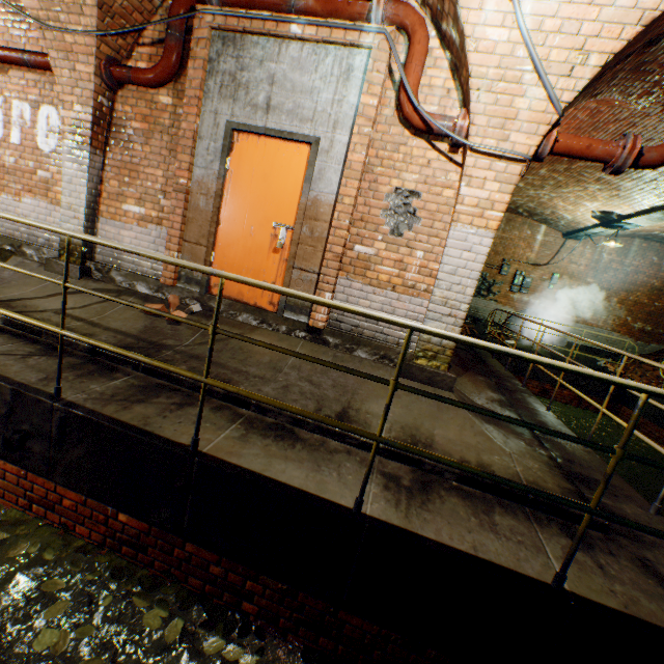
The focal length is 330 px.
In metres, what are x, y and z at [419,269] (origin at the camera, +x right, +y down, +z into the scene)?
(1.06, -0.76, 4.02)

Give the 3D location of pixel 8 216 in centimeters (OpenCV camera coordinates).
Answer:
(-241, -86, 248)

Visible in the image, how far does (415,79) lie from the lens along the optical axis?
356 cm

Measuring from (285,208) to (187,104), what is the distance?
1792 millimetres

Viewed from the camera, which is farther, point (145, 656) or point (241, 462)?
point (145, 656)

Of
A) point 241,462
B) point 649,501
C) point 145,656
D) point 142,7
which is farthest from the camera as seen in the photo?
point 649,501

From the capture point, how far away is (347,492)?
2.38 metres

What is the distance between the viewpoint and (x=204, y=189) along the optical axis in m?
4.39

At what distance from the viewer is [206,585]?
8.55ft

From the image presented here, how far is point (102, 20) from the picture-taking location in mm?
3961

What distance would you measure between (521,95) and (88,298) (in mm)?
5607

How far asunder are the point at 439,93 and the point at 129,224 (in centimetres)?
443

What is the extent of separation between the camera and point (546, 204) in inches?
408

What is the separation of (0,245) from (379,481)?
22.2ft

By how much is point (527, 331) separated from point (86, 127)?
14.1 metres

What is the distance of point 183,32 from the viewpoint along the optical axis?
13.5 feet

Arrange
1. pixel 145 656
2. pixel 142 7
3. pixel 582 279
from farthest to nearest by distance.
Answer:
pixel 582 279, pixel 142 7, pixel 145 656

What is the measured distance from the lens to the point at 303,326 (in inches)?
172

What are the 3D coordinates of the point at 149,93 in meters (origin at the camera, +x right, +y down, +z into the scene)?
(-2.44, -3.19, 4.44)

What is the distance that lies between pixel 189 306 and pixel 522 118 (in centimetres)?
446

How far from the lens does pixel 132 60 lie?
4426 millimetres

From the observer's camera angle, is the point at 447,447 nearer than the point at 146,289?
Yes

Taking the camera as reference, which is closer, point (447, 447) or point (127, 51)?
point (447, 447)
